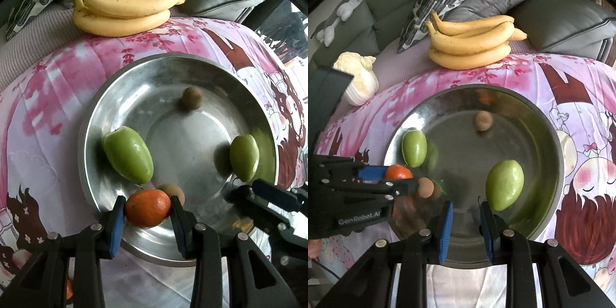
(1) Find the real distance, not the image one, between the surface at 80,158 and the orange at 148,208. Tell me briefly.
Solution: Roughly 2.8 in in a straight line.
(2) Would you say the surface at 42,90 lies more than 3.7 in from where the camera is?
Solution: Yes.
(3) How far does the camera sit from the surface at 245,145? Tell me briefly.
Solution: About 5.5 in from the camera.
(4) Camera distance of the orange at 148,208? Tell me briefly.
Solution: Maybe 3.8 in.
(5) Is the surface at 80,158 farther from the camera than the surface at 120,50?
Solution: No.
